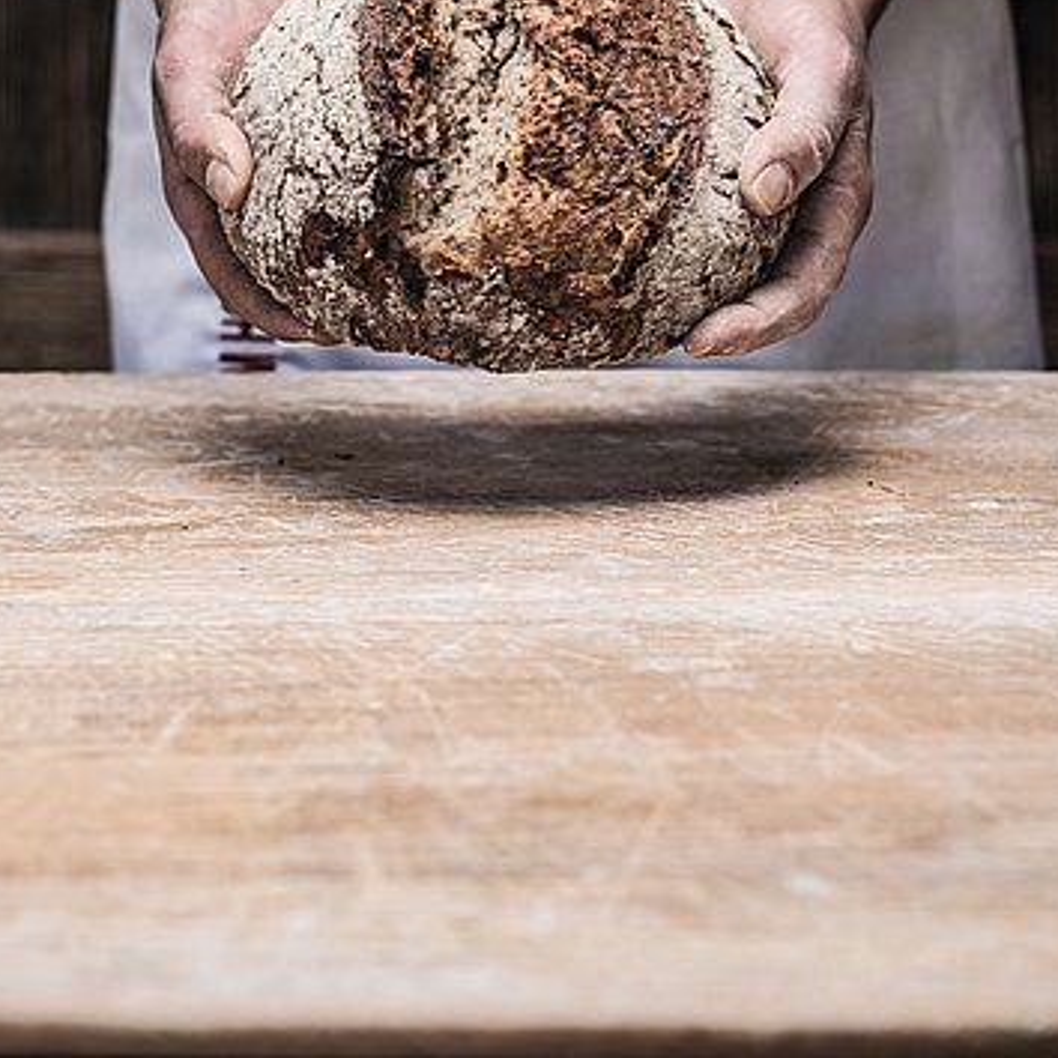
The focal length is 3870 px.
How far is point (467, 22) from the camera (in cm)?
165.0
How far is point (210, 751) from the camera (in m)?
1.36
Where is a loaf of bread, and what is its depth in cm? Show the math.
Pixel: (500, 150)
Edge pixels: (243, 127), (781, 222)
Size in the image = √((781 - 243)² + (222 - 127)²) = 546 px
Actual size ≈ 23.0 cm
Depth = focal length · actual size / size in the image = 3870 · 23.0 / 546 = 163.0 cm
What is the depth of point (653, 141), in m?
1.62
